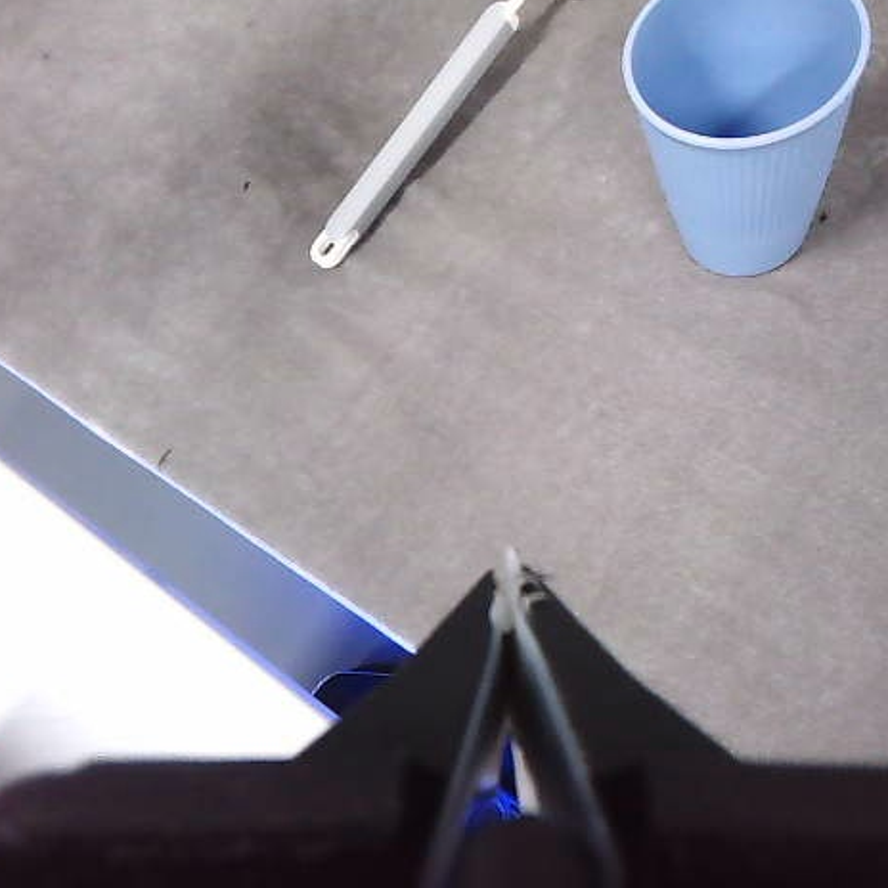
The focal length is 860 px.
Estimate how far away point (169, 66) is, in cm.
52.2
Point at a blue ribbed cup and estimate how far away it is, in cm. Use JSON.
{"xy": [745, 60], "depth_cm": 34.3}
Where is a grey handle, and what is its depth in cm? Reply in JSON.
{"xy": [492, 27], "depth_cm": 43.7}
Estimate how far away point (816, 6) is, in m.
0.31
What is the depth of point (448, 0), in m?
0.48
